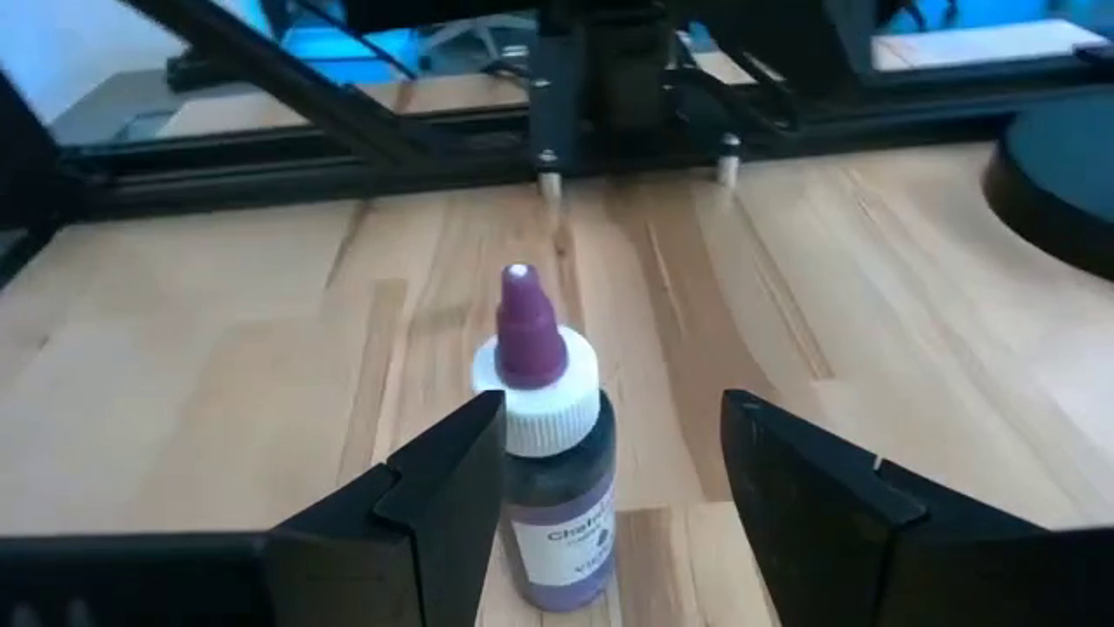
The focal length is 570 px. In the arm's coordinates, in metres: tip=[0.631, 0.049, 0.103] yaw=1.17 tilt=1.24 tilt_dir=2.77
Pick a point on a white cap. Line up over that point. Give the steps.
White cap: at (554, 410)
Going straight down, the gripper lands at: (625, 615)
Offset right in the picture ≈ -0.013 m
Offset up in the picture ≈ 0.002 m
Picture right, in the arm's axes = (cos(yaw), sin(yaw)) = (cos(1.17), sin(1.17)) = (0.390, 0.921)
Picture up, in the arm's axes = (-sin(yaw), cos(yaw)) = (-0.921, 0.390)
Move = offset right × picture right + offset up × picture up = -0.013 × (0.390, 0.921) + 0.002 × (-0.921, 0.390) = (-0.007, -0.011) m
New position = tip + move = (0.631, 0.049) + (-0.007, -0.011) = (0.624, 0.038) m
Length of the move = √((-0.007)² + (-0.011)²) = 0.013 m
Lined up already (within 0.02 m)? 0.013 < 0.02, so yes
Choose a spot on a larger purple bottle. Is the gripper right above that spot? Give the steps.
Larger purple bottle: at (535, 363)
Going straight down, the gripper lands at: (625, 615)
Offset right in the picture ≈ -0.016 m
Offset up in the picture ≈ 0.006 m
Picture right, in the arm's axes = (cos(yaw), sin(yaw)) = (cos(1.17), sin(1.17)) = (0.390, 0.921)
Picture up, in the arm's axes = (-sin(yaw), cos(yaw)) = (-0.921, 0.390)
Move = offset right × picture right + offset up × picture up = -0.016 × (0.390, 0.921) + 0.006 × (-0.921, 0.390) = (-0.012, -0.012) m
New position = tip + move = (0.631, 0.049) + (-0.012, -0.012) = (0.619, 0.037) m
Length of the move = √((-0.012)² + (-0.012)²) = 0.017 m
Lined up (within 0.02 m)? 0.017 < 0.02, so yes
